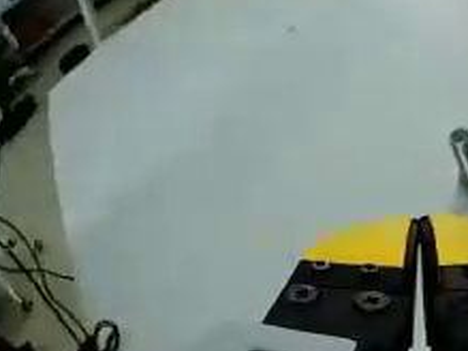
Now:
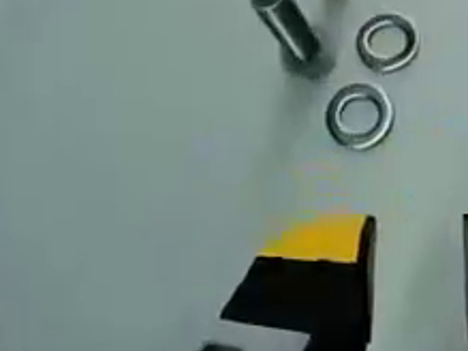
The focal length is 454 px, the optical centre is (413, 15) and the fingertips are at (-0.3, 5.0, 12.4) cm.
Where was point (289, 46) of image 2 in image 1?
[466, 172]
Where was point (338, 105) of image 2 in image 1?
out of view
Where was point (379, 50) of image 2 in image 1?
out of view
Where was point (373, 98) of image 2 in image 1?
out of view
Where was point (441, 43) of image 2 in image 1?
out of view
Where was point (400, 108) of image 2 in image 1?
out of view
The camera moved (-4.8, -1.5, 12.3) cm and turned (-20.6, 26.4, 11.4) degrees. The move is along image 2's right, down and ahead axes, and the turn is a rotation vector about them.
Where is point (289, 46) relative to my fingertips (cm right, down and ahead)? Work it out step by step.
In image 1: (466, 172)
Lens distortion: too large to triangulate
Estimated depth ≈ 23.3 cm
Right of the camera = (x − centre x) × depth ÷ focal length = (289 − 413) × 23.3 ÷ 454 = -6.4 cm
Down from the camera = (y − centre y) × depth ÷ focal length = (46 − 15) × 23.3 ÷ 454 = 1.6 cm
Offset = (right, down, depth) − fingertips = (-6.4, 1.6, 23.3) − (-0.3, 5.0, 12.4) = (-6.1, -3.4, 10.9) cm
If I closed now, would that point be between the fingertips? no
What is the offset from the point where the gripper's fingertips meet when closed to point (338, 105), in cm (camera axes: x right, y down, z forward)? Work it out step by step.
In image 1: out of view, so can't triangulate
Estimated depth ≈ 24.4 cm
Right of the camera ≈ -4.1 cm
Down from the camera ≈ 5.0 cm
Offset = (right, down, depth) − fingertips = (-4.1, 5.0, 24.4) − (-0.3, 5.0, 12.4) = (-3.8, 0.0, 12.0) cm
If I closed now, would that point be between the fingertips? no
